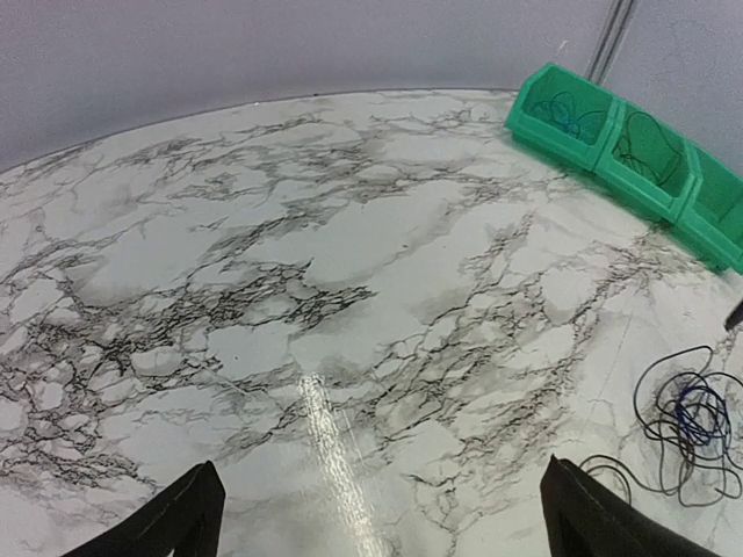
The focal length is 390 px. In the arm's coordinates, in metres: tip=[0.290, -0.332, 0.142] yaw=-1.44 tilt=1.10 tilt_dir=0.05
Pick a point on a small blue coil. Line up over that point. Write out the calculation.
Small blue coil: pixel (698, 412)
Spot straight below the gripper: (348, 521)
Gap right in the picture ≈ 0.300 m
Gap up in the picture ≈ 0.051 m
Picture right, in the arm's axes = (cos(yaw), sin(yaw)) = (cos(-1.44), sin(-1.44)) = (0.130, -0.991)
Picture up, in the arm's axes = (-sin(yaw), cos(yaw)) = (0.991, 0.130)
Move = gap right × picture right + gap up × picture up = 0.300 × (0.130, -0.991) + 0.051 × (0.991, 0.130) = (0.090, -0.291) m
New position = tip + move = (0.290, -0.332) + (0.090, -0.291) = (0.380, -0.623) m
Length of the move = √(0.090² + (-0.291)²) = 0.305 m
Lined up before the move (within 0.02 m)? 0.305 ≥ 0.02, so no
